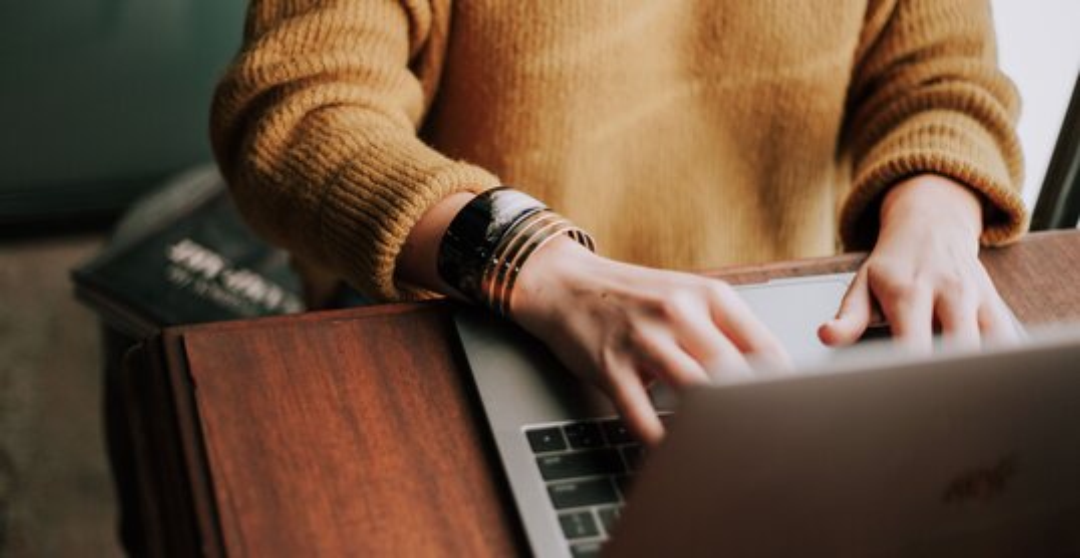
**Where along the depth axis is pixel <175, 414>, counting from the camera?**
0.762 m

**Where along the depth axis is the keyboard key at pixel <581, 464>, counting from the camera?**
0.761 m

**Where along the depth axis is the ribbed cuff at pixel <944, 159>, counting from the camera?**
0.947 m

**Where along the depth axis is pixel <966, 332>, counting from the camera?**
0.839 m

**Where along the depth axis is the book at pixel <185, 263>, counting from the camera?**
1.528 m

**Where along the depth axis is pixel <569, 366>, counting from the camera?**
0.805 m

